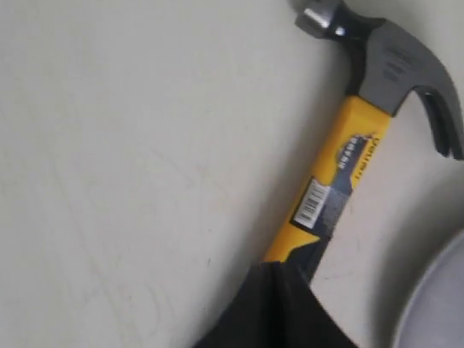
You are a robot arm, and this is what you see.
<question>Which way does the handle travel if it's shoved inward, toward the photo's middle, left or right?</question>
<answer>left</answer>
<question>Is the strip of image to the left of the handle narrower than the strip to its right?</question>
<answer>no</answer>
